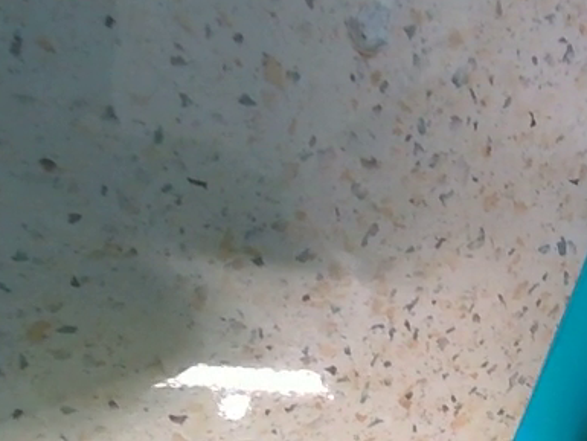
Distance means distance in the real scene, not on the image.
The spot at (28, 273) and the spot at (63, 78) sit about three centimetres from each other.
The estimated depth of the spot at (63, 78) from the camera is nine centimetres.
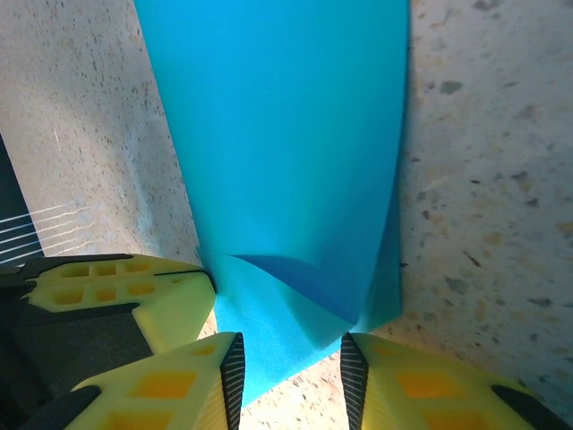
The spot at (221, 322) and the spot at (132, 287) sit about four centimetres from each other.
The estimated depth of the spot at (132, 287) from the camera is thirteen centimetres.
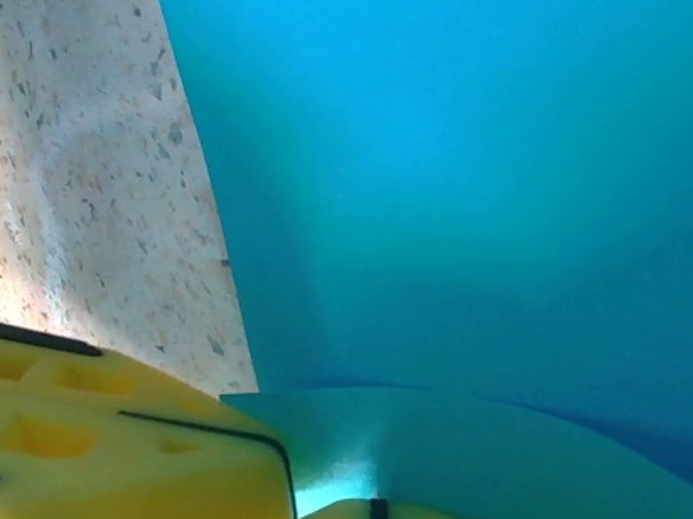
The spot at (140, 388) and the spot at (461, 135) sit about six centimetres from each other.
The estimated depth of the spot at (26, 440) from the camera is eight centimetres.
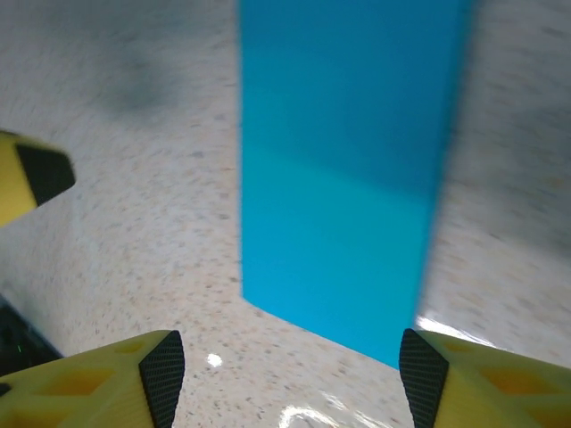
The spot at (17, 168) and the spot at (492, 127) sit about nineteen centimetres from each other.
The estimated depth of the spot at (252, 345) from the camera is twenty centimetres.
